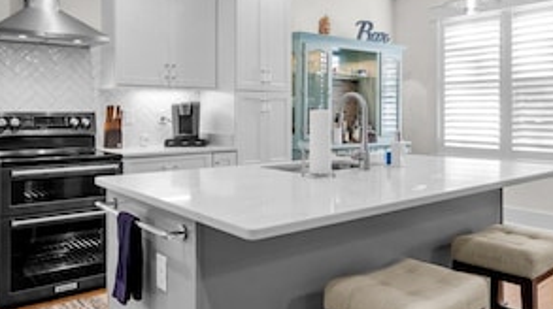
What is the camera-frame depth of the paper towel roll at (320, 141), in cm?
233.6
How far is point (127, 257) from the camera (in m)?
1.932
